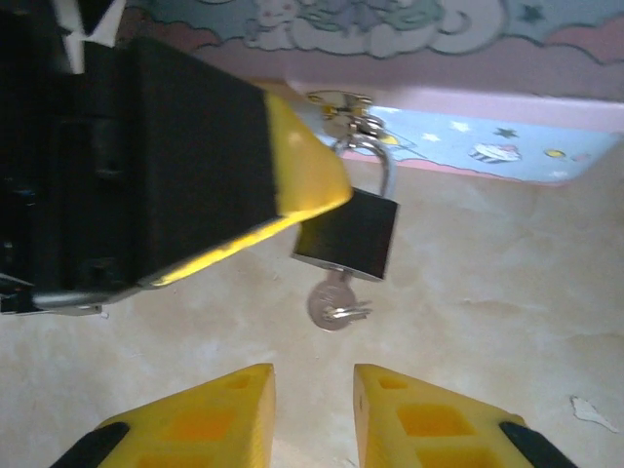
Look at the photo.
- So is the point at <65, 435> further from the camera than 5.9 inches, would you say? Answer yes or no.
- yes
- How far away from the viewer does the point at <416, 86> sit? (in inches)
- 4.2 inches
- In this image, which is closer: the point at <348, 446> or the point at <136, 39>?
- the point at <136, 39>
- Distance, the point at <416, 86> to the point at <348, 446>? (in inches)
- 5.6 inches
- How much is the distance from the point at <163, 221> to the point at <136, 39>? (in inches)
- 1.8 inches
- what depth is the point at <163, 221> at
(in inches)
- 3.3 inches
